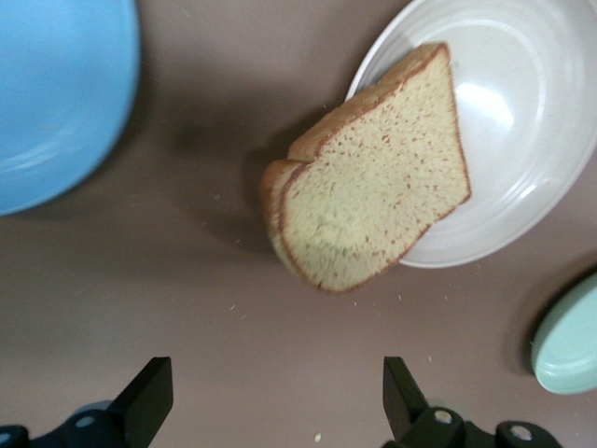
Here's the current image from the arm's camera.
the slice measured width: 13.7 cm
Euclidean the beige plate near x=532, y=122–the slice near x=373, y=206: 14.0 cm
